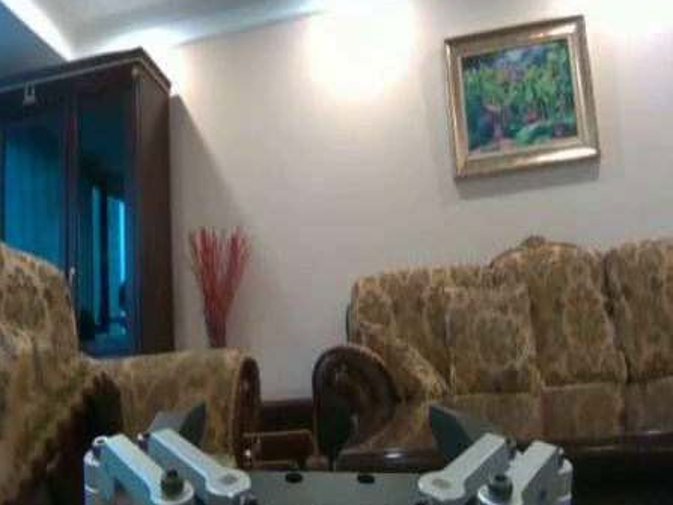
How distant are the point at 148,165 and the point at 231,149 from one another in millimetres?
527

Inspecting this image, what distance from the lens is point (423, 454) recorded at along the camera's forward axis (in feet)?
2.566

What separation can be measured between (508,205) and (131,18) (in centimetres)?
263.2

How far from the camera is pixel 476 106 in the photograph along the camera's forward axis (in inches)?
116.19

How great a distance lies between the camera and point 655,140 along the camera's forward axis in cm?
280.9

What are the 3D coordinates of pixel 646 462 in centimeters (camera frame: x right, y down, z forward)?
(45.3, 23.1, 75.4)

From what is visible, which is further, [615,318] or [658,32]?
[658,32]

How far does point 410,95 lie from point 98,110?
188.4cm

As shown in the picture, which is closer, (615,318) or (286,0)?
(615,318)

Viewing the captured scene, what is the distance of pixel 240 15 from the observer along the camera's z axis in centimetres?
321.4

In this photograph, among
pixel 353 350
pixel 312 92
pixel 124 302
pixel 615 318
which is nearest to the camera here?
pixel 353 350

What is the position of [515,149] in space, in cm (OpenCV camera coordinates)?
(102.1, -44.6, 290.5)

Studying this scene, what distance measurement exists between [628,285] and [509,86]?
1.048 metres

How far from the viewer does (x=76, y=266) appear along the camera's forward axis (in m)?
2.739

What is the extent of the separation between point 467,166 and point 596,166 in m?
0.690

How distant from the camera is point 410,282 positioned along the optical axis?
2585 millimetres

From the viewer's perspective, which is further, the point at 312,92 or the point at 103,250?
the point at 312,92

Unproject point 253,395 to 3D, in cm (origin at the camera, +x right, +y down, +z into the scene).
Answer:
(-28.5, 36.2, 163.9)

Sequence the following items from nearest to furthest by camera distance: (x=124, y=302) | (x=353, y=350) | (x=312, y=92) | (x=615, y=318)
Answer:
(x=353, y=350) < (x=615, y=318) < (x=124, y=302) < (x=312, y=92)

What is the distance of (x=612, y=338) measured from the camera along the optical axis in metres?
2.399

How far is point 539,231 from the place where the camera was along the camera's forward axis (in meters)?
2.830

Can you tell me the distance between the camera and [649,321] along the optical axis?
237.6 cm

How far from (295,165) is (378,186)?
523 mm
